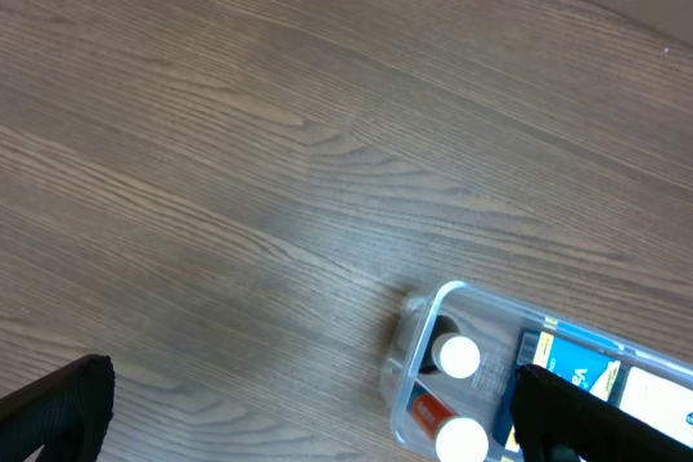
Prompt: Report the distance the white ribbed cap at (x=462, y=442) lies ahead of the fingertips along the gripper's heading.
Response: 0.111m

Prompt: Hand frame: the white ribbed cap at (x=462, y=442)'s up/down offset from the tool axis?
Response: down: 0.168m

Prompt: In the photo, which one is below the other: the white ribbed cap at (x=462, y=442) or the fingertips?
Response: the white ribbed cap at (x=462, y=442)

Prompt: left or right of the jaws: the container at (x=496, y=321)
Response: right

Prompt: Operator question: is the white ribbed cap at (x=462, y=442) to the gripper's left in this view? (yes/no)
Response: no

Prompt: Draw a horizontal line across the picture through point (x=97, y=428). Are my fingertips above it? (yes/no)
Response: yes

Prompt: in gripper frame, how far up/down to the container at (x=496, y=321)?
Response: down: 0.194m

